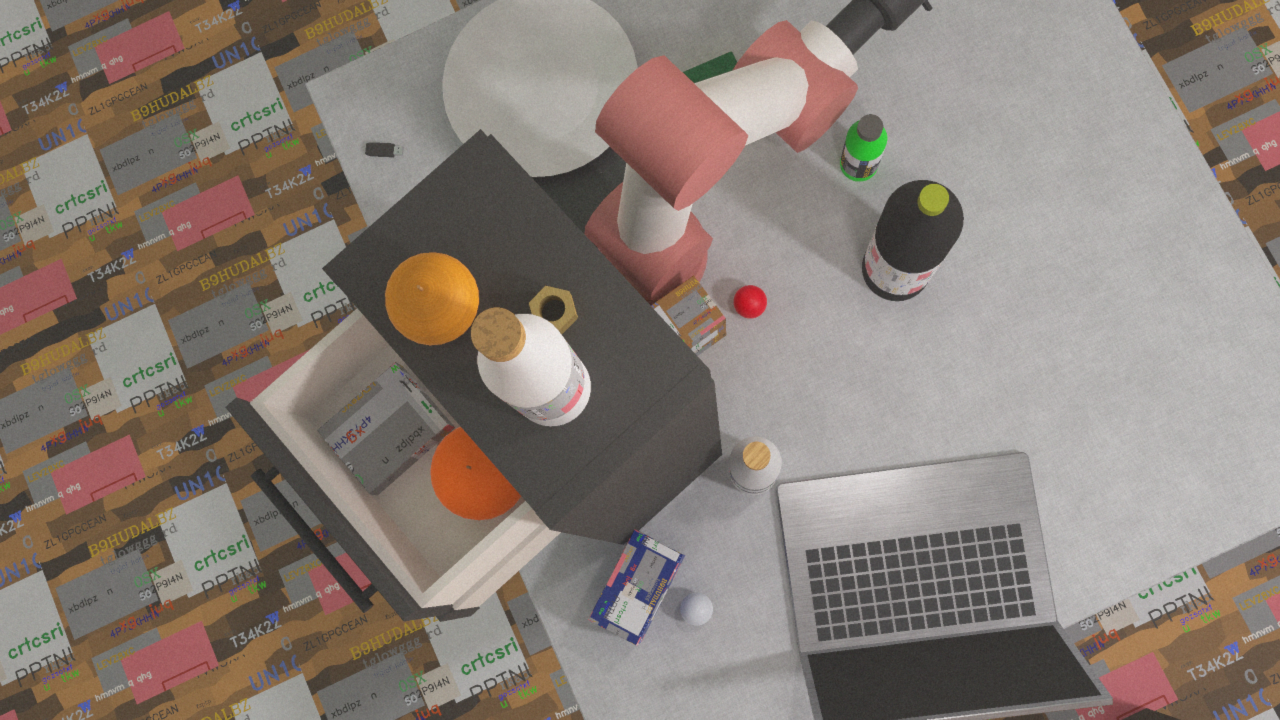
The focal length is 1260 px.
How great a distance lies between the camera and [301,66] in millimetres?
2417

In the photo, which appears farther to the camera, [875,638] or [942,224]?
[875,638]

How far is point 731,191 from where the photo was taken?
1.647 m

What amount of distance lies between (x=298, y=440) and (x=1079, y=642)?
1.564m

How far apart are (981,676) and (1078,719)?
32.66 inches

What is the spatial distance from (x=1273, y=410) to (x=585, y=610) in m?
0.884

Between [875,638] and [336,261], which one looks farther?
[875,638]

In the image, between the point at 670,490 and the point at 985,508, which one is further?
the point at 985,508

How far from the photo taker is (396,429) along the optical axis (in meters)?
1.101

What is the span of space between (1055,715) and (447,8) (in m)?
1.688

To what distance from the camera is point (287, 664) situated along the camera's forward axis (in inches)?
87.95

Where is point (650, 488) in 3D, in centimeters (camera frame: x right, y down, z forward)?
(1.1, 12.9, 126.1)

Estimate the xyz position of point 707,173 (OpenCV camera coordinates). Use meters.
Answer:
(0.069, -0.189, 1.279)

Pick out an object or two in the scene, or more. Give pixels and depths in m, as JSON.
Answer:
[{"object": "bottle", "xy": [863, 148], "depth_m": 1.528}, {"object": "box", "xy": [692, 315], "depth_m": 1.507}]

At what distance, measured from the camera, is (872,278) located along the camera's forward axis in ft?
5.134

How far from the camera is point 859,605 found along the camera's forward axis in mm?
1538

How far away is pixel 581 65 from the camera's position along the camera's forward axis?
1.683 m

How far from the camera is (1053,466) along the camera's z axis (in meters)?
1.559
